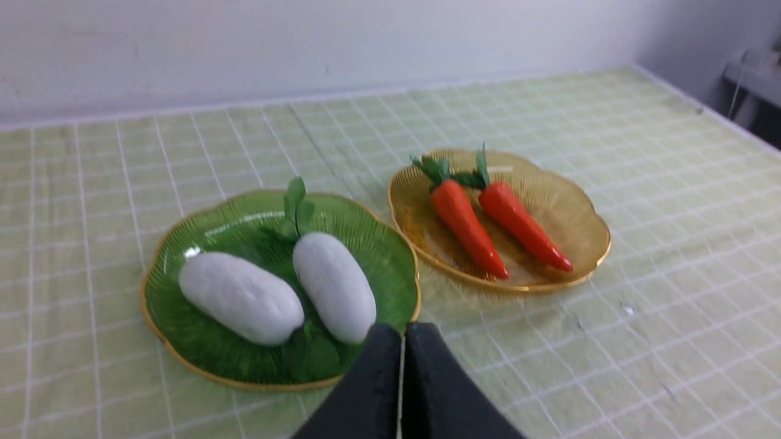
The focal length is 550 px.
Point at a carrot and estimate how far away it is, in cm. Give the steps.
Location: (451, 203)
Edge pixels: (446, 224), (473, 210)
Size in pixels = √((473 - 446)² + (224 - 210)²) = 30 px
True size ≈ 3.3 cm
Distance from the camera = focal length × true size / size in pixels = 550 × 3.3 / 30 = 60.5 cm
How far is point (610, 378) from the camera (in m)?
0.506
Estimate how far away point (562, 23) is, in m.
0.980
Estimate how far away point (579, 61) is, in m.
1.058
